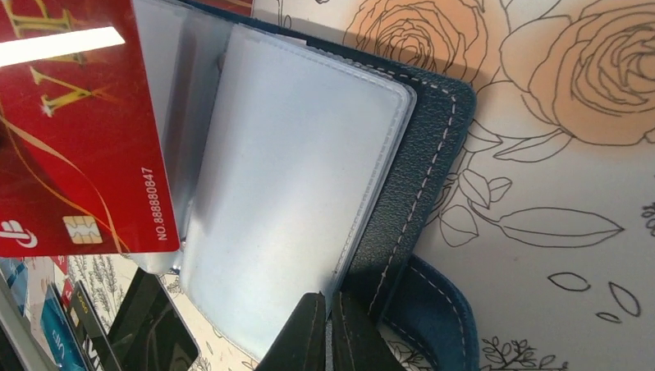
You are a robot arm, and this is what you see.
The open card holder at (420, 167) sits 3.2 inches from the camera.
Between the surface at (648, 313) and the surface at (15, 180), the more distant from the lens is the surface at (15, 180).
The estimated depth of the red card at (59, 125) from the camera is 3.4 inches.
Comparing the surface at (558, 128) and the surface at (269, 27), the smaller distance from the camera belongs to the surface at (558, 128).
